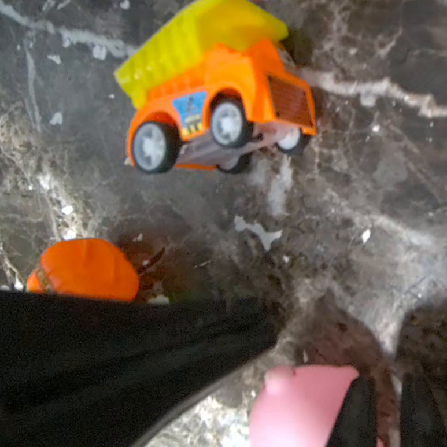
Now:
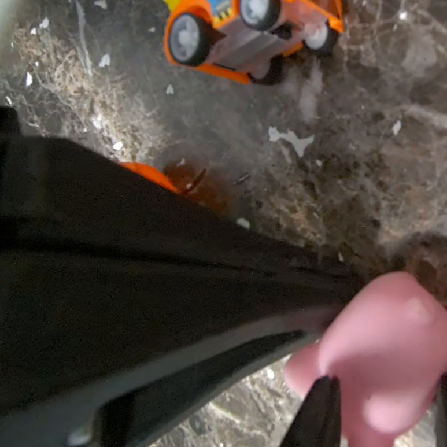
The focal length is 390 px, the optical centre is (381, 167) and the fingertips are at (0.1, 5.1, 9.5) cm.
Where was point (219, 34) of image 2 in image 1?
[186, 143]
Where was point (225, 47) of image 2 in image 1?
[192, 151]
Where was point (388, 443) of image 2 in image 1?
out of view
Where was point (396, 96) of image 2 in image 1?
[366, 205]
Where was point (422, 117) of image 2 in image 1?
[391, 229]
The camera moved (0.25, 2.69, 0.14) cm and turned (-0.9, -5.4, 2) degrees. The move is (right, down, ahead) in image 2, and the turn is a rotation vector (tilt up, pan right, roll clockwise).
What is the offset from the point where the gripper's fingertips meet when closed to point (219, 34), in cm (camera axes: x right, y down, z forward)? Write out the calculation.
Match in image 1: (186, 143)
Lens distortion: small
Corrected for the turn = (186, 143) rotated by (0.9, 5.4, -2) degrees = (229, 144)
Shift in y = 144 − 34 = 110 px
Pixels from centre = 144 − 167 = -23 px
Depth = (focal length × move down − pixels from centre × move ahead) / shift = (390 × 2.69 − (-23) × 0.14) / 110 = (1049.1 − (-3.22)) / 110 = 1052.32 / 110 = 9.6 cm
Right of the camera ≈ -4.0 cm
Down from the camera ≈ -3.1 cm
From the fingertips = (right, down, depth) − fingertips = (-4.0, -3.1, 9.6) − (0.1, 5.1, 9.5) = (-4.1, -8.2, 0.1) cm
Between the fingers? no
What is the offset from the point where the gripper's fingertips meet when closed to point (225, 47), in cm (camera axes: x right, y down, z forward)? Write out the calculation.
Match in image 1: (192, 151)
Lens distortion: small
Corrected for the turn = (192, 151) rotated by (0.9, 5.4, -2) degrees = (235, 151)
Shift in y = 151 − 47 = 104 px
Pixels from centre = 151 − 167 = -16 px
Depth = (focal length × move down − pixels from centre × move ahead) / shift = (390 × 2.69 − (-16) × 0.14) / 104 = (1049.1 − (-2.24)) / 104 = 1051.34 / 104 = 10.1 cm
Right of the camera ≈ -4.1 cm
Down from the camera ≈ -2.9 cm
From the fingertips = (right, down, depth) − fingertips = (-4.1, -2.9, 10.1) − (0.1, 5.1, 9.5) = (-4.2, -8.0, 0.6) cm
Between the fingers? no
